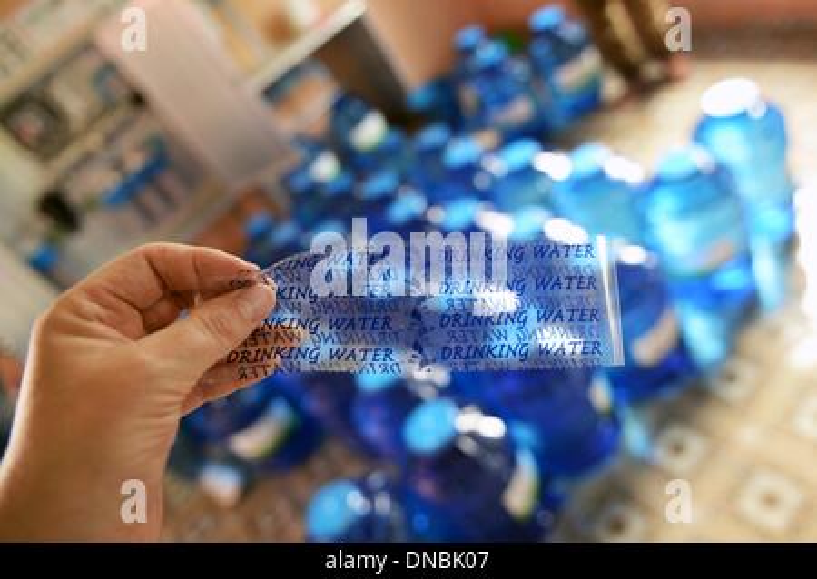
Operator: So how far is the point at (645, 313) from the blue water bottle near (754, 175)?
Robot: 0.33 m
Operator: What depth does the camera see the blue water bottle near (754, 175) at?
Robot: 1.45 m
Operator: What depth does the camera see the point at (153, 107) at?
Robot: 1.80 m
